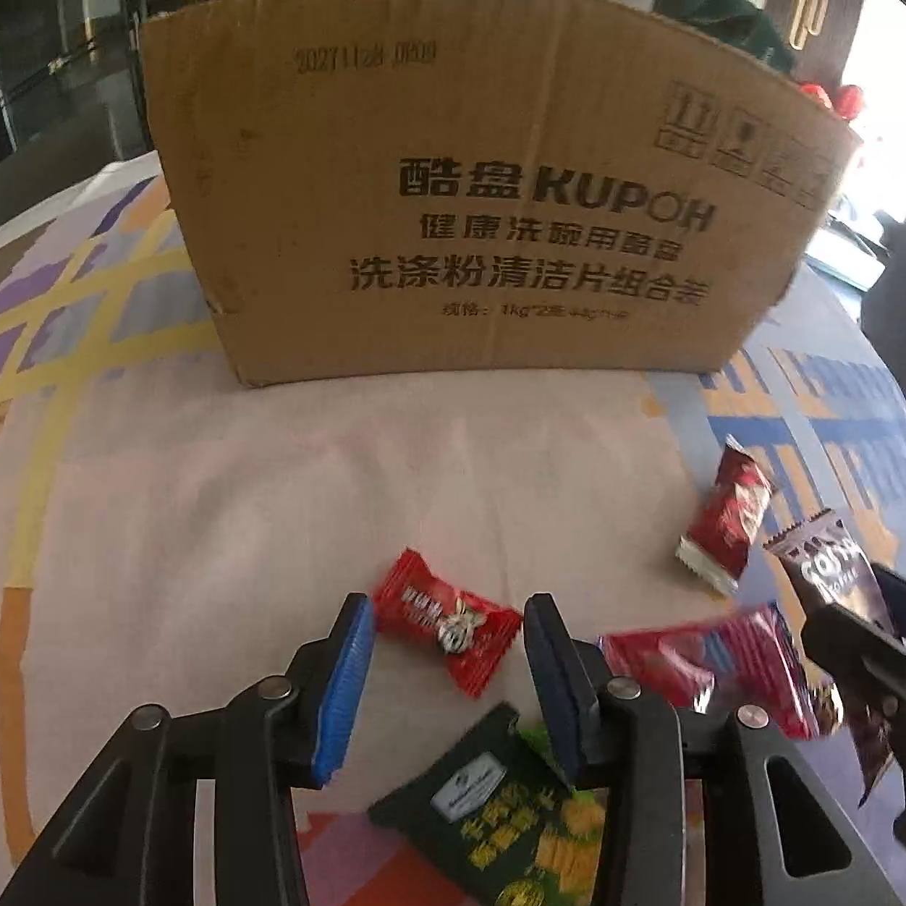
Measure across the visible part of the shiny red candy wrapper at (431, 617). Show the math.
Physical size ≈ 4.2 cm
Endpoints: (379, 586), (501, 658)
Apparent size = sqrt((501 - 379)^2 + (658 - 586)^2) = 142 px
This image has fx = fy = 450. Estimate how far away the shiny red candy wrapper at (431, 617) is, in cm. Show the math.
Depth = focal length * physical size / apparent size = 450 * 4.2 / 142 = 13.3 cm
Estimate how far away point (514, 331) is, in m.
0.159
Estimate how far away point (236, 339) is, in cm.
14.1
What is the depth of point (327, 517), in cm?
14.7
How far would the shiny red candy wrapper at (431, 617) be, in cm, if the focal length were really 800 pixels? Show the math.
Depth = focal length * physical size / apparent size = 800 * 4.2 / 142 = 23.7 cm
